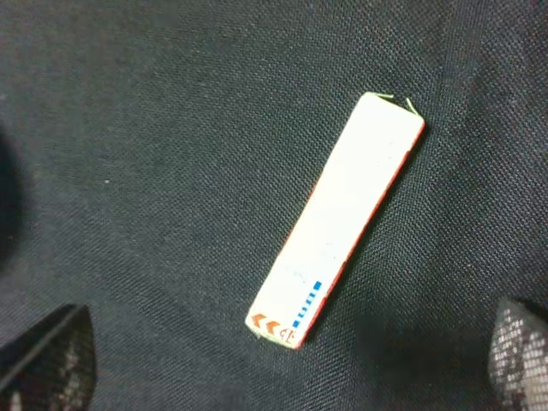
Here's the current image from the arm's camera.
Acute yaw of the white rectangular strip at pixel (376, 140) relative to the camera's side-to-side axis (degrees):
64
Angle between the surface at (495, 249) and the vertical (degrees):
90
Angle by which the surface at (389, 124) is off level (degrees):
1
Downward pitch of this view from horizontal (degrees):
77
